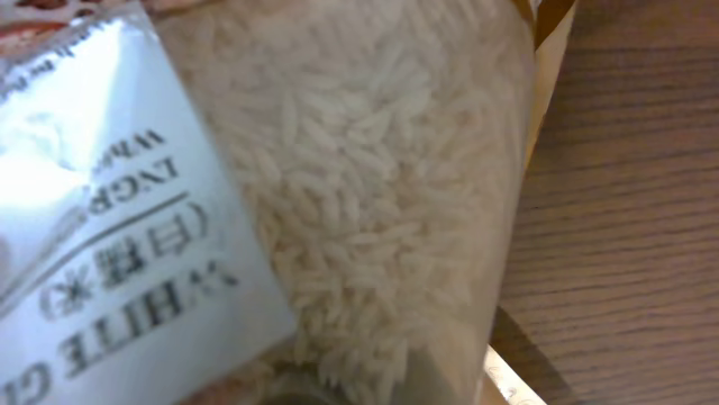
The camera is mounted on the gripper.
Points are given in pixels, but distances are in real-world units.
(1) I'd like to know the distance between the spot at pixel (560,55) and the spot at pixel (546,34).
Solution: 0.7cm.
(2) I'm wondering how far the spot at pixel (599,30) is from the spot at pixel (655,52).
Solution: 1.7cm.
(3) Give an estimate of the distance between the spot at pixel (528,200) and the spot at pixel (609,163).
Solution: 2.5cm.
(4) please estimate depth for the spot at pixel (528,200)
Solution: 10.4cm.
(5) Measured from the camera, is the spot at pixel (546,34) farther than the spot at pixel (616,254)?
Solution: No.
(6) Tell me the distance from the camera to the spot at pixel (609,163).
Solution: 10.2cm.
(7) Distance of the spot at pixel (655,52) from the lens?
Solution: 9.4cm.
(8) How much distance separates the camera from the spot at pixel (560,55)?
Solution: 9.3cm.
